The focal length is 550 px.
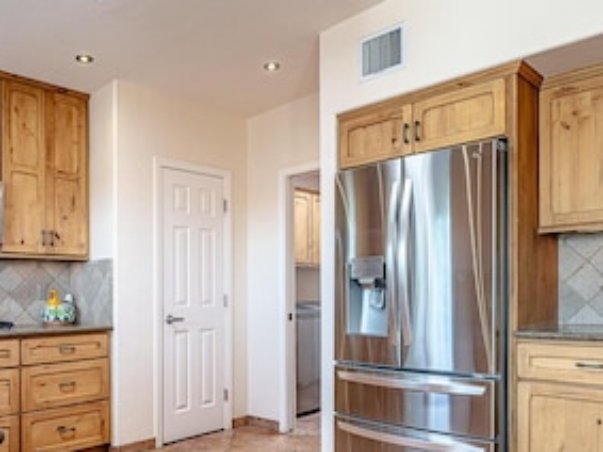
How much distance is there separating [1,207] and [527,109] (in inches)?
121

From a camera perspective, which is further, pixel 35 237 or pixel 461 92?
pixel 35 237

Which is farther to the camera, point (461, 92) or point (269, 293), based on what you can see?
point (269, 293)

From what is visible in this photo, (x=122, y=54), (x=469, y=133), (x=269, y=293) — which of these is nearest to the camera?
(x=469, y=133)

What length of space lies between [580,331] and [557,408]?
0.37m

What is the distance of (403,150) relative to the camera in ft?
9.65

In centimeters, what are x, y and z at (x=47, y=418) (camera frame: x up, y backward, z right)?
(-121, -321, -158)

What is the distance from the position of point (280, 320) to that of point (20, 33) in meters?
2.53

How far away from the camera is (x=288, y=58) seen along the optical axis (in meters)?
3.65

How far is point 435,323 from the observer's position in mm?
2619

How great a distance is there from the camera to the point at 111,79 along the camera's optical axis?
12.6 feet

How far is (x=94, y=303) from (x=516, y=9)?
10.1 ft

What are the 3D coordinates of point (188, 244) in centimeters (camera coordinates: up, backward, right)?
(-16, -415, -87)

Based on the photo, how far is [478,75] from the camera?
2.75 meters

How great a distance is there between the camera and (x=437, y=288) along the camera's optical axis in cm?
264

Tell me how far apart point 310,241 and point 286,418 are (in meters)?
1.63

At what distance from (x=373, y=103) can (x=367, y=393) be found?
5.08 feet

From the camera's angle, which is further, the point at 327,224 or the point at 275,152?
the point at 275,152

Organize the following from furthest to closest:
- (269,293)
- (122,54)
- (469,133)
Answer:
(269,293) > (122,54) > (469,133)

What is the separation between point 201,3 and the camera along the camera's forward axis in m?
2.95

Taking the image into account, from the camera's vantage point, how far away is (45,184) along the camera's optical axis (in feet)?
12.4

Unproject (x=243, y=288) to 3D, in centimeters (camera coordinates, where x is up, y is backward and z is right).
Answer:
(-54, -449, -49)

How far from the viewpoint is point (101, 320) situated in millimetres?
3709
